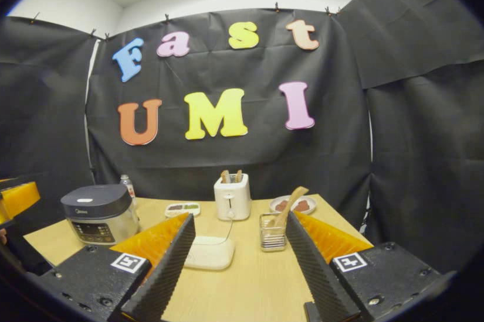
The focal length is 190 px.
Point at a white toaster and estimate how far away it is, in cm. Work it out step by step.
Position in the image: (232, 197)
Endpoints: (214, 198), (250, 193)
Apparent span = √((250 − 214)² + (198 − 193)²) = 36 px
Real span ≈ 13.4 cm
Distance = focal length × real span ÷ apparent span = 190 × 13.4 ÷ 36 = 70.7 cm
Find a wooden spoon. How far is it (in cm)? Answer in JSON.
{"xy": [297, 194], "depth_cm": 47.6}
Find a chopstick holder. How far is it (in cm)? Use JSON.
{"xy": [273, 233], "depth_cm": 44.4}
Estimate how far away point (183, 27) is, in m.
1.048
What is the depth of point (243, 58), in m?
1.033
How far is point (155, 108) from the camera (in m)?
1.032
